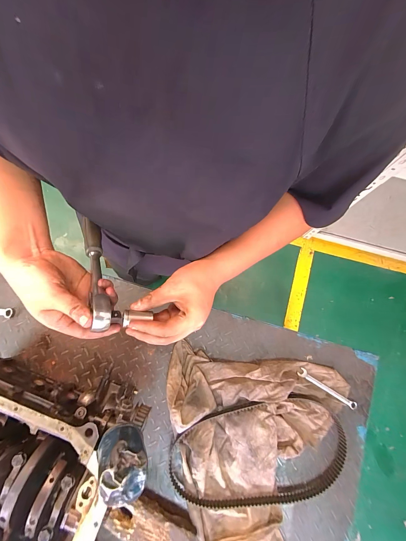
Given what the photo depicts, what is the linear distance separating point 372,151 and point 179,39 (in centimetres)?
23.3

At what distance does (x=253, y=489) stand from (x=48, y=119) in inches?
33.80

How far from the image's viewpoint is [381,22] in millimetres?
150

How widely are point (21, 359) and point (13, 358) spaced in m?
0.02

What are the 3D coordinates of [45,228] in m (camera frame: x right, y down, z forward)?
(-0.224, -0.060, 0.344)

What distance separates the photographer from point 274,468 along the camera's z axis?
2.065ft

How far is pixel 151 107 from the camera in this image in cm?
19.3

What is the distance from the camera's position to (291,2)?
5.70 inches

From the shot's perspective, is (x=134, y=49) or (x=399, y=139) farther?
(x=399, y=139)

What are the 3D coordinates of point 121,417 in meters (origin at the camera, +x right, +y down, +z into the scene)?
(-0.149, 0.270, 0.444)

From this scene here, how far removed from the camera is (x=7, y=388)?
478mm

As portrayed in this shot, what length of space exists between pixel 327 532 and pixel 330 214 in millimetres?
824

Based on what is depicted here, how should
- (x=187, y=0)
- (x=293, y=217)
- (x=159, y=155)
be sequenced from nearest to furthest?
(x=187, y=0) < (x=159, y=155) < (x=293, y=217)

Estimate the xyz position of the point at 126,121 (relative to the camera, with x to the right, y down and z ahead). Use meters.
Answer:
(-0.065, -0.127, 0.207)

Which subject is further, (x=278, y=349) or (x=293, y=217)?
(x=278, y=349)

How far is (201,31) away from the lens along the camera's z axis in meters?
0.15

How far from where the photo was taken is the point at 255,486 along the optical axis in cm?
63.1

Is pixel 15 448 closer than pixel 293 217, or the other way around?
pixel 293 217

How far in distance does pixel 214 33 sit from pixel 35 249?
0.31 metres

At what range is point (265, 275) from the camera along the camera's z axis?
1555 millimetres

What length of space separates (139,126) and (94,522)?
1.920 feet

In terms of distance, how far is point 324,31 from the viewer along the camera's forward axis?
0.506 ft

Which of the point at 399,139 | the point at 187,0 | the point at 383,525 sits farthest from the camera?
the point at 383,525
